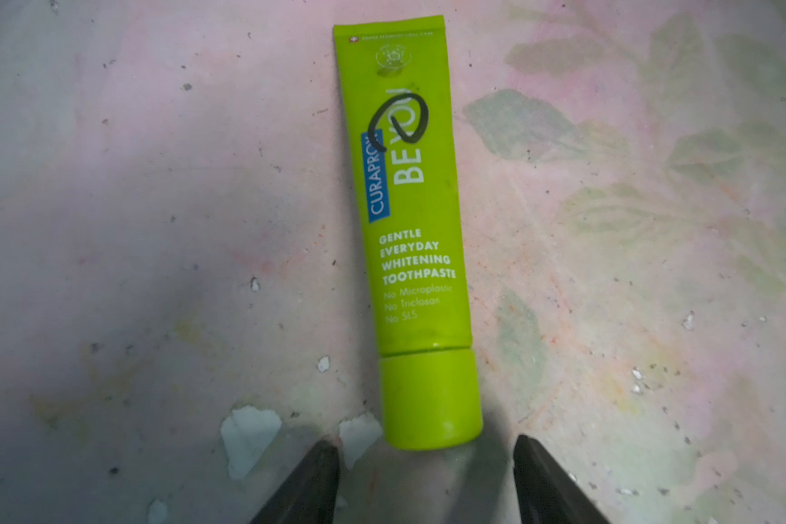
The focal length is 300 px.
Operator: Looking at the picture, what's the actual width of the green toothpaste tube (m)? Leave out the unit.
Robot: 0.031
Operator: How big is the green toothpaste tube along its longest side (m)? Leave out the unit.
Robot: 0.132
Operator: Give the depth of the green toothpaste tube relative to the camera. Answer in m. Leave out the unit.
Robot: 0.094
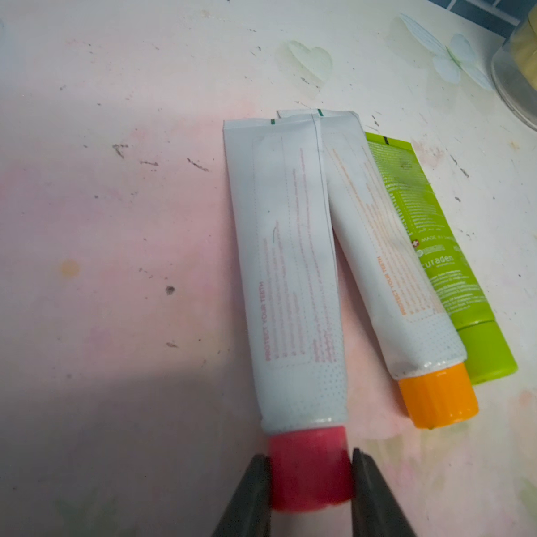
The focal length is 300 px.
Operator: Give the depth of the red cap located at (305, 470) relative to the camera. Answer in m. Leave out the unit.
Robot: 0.084
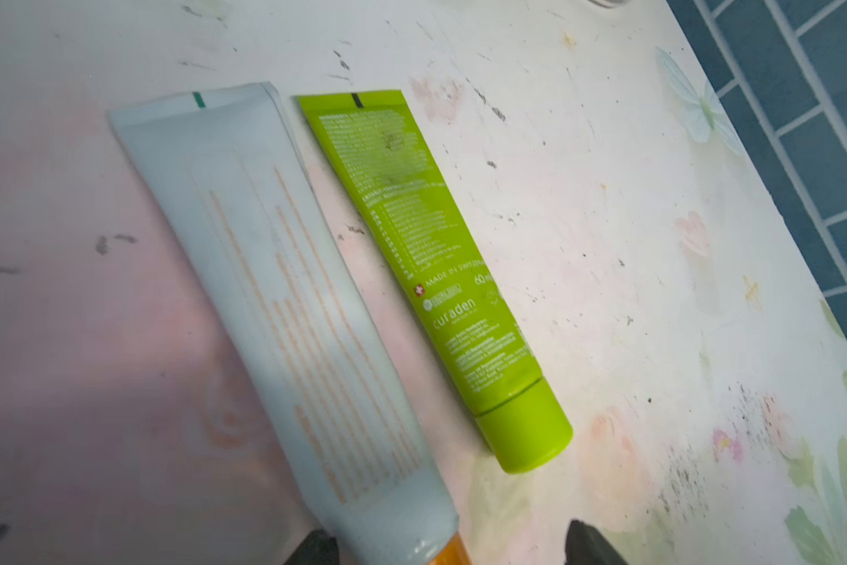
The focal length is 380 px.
Operator: Give the depth of the toothpaste tube located at (297, 319) relative to the camera. Answer in m. Leave out the unit.
Robot: 0.112
